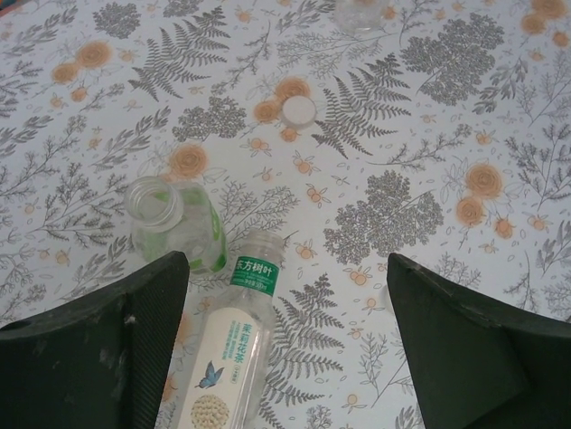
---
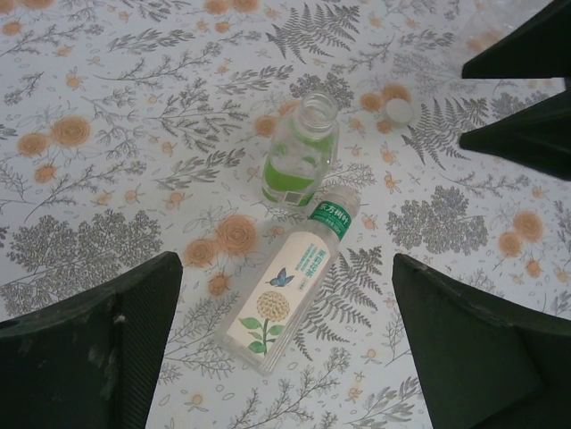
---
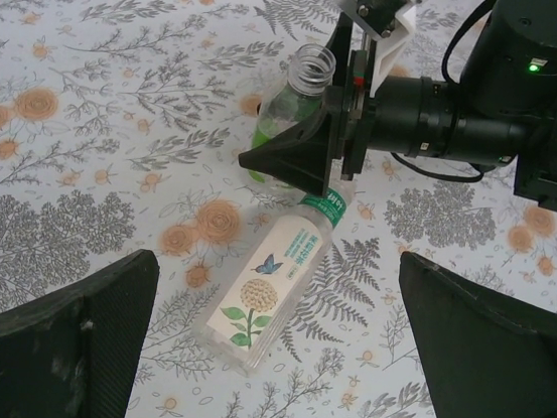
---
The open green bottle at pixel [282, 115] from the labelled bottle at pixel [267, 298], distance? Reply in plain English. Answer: The vector from the open green bottle at pixel [282, 115] to the labelled bottle at pixel [267, 298] has a length of 14.8 centimetres.
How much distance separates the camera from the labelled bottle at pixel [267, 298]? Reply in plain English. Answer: The camera is separated from the labelled bottle at pixel [267, 298] by 30.4 centimetres.
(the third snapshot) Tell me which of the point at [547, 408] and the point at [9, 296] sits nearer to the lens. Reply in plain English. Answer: For the point at [547, 408] versus the point at [9, 296], closer to the camera is the point at [547, 408].
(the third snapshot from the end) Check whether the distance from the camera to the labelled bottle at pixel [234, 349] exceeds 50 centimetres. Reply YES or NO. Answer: NO.
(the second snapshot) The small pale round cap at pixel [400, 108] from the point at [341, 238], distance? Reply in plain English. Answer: The direct distance between the small pale round cap at pixel [400, 108] and the point at [341, 238] works out to 21.1 centimetres.
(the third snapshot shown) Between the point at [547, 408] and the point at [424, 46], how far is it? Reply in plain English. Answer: The straight-line distance between the point at [424, 46] and the point at [547, 408] is 54.1 centimetres.
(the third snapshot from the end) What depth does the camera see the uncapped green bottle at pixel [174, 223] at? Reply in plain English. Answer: The camera is separated from the uncapped green bottle at pixel [174, 223] by 22.6 centimetres.
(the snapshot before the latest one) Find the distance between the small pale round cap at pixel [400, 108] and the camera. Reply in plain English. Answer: The small pale round cap at pixel [400, 108] is at a depth of 45.5 centimetres.
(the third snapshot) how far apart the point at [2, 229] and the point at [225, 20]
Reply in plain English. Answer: Straight-line distance, the point at [2, 229] to the point at [225, 20]: 33.4 centimetres.
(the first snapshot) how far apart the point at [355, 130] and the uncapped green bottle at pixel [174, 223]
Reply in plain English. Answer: The actual distance between the point at [355, 130] and the uncapped green bottle at pixel [174, 223] is close to 25.6 centimetres.
